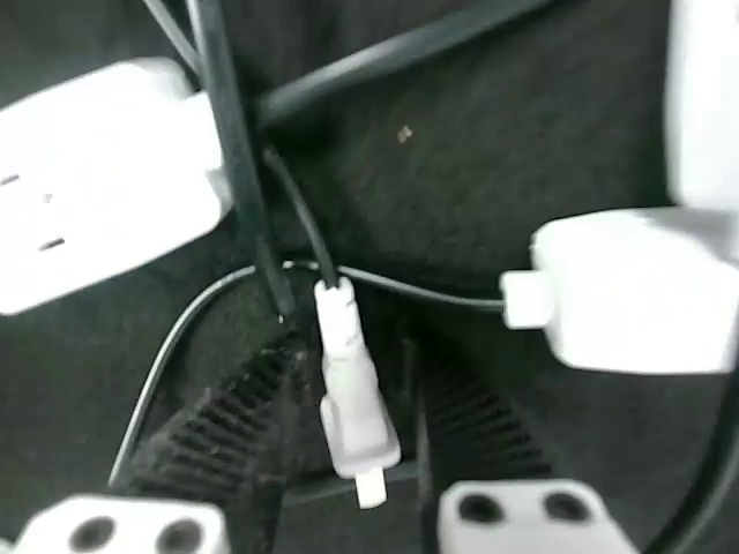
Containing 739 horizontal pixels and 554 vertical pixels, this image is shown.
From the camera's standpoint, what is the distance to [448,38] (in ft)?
0.31

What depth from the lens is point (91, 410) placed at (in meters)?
0.13

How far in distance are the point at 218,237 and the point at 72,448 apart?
0.250 ft

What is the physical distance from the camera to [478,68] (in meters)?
0.10

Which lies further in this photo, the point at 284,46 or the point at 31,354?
the point at 31,354

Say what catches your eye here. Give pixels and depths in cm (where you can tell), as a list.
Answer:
- loose two-prong plug [352,394]: 11.1 cm
- black cord [237,173]

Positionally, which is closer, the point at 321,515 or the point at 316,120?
the point at 316,120

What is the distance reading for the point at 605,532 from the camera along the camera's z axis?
0.232 feet

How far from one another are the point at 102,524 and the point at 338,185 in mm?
70

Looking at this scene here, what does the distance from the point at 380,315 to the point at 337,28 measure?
60 mm

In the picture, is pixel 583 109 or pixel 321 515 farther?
pixel 321 515

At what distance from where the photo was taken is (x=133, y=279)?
11.7 cm

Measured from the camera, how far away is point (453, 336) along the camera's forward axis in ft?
0.40

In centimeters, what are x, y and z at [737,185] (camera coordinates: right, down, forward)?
(5.7, -1.3, 8.0)

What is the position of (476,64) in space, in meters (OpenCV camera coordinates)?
(0.021, -0.038, 0.096)

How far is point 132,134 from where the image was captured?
0.09 metres

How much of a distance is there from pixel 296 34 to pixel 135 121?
32 millimetres

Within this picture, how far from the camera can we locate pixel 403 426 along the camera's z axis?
13.2cm
